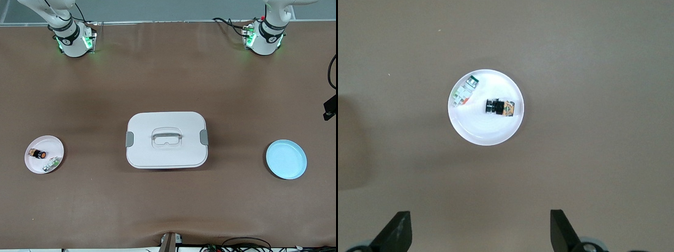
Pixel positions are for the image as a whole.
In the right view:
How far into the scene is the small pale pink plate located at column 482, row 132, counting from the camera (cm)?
59.6 centimeters from the camera.
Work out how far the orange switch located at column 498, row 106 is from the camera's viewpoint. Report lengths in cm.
Roughly 56.1 centimeters.
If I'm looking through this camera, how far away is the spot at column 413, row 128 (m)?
Looks like 0.601 meters.
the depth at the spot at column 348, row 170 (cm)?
62.6 centimeters from the camera.
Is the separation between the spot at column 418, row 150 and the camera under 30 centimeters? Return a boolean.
False
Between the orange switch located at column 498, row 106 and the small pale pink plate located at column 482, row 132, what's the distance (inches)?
I'd say 3.2 inches.
